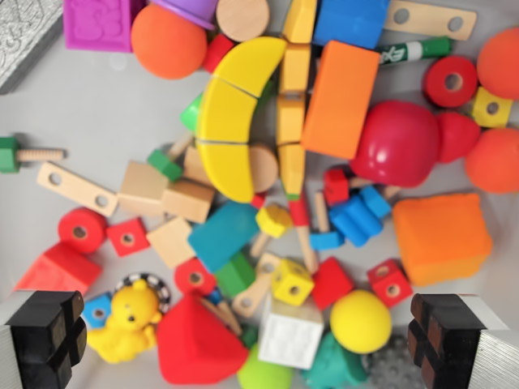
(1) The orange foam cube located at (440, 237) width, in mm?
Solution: approximately 82 mm
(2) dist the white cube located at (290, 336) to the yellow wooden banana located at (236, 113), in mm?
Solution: approximately 225 mm
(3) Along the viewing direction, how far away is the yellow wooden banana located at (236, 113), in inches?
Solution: approximately 13.3 in
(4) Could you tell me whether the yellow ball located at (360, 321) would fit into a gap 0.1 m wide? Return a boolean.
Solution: true
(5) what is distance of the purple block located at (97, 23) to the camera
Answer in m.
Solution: approximately 0.332 m
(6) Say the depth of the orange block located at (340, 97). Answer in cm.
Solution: approximately 34.1 cm
